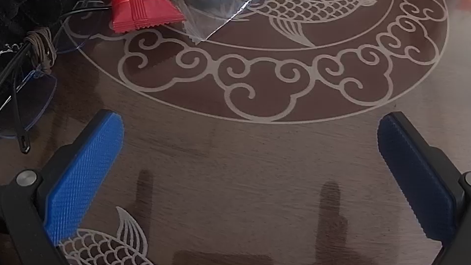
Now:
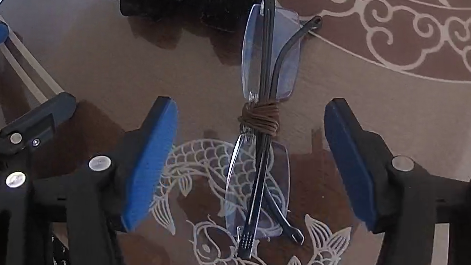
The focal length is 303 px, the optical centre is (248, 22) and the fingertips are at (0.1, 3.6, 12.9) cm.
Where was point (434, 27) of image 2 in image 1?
[300, 70]
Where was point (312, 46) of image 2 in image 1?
[167, 116]
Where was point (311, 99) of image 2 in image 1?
[176, 173]
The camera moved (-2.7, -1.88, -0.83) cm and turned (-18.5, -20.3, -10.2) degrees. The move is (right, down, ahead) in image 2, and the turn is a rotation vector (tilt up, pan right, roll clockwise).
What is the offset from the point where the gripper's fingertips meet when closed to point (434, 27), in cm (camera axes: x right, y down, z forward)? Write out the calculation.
Same point in image 1: (300, 70)
Lens distortion: noticeable, but triangulation still works here
Without the rotation = (300, 70) rotated by (18.5, 20.3, 10.2) degrees = (421, -9)
Parallax in y = -9 − 27 = -36 px
Pixels from centre = -9 − 22 = -31 px
Depth = (focal length × move down − pixels from centre × move ahead) / parallax = (303 × (-1.88) − (-31) × (-0.83)) / (-36) = (-569.64 − 25.73) / (-36) = -595.37 / (-36) = 16.5 cm
Right of the camera ≈ 11.6 cm
Down from the camera ≈ 0.3 cm
From the fingertips = (right, down, depth) − fingertips = (11.6, 0.3, 16.5) − (0.1, 3.6, 12.9) = (11.5, -3.3, 3.6) cm
Would the fingertips close on that exact spot? no
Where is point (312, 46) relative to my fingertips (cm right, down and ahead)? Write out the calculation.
Same point in image 1: (167, 116)
Lens distortion: too large to triangulate
Depth ≈ 16.9 cm
Right of the camera = (x − centre x) × depth / focal length = (312 − 248) × 16.9 / 303 = 3.6 cm
Down from the camera = (y − centre y) × depth / focal length = (46 − 22) × 16.9 / 303 = 1.3 cm
From the fingertips = (right, down, depth) − fingertips = (3.6, 1.3, 16.9) − (0.1, 3.6, 12.9) = (3.5, -2.3, 4.0) cm
Would the fingertips close on that exact spot? no
